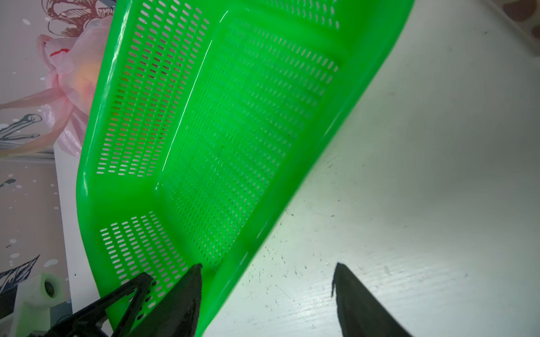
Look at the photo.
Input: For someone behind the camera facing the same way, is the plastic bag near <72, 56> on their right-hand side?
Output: no
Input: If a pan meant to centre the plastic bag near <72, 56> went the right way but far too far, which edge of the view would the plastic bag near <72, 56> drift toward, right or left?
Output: right
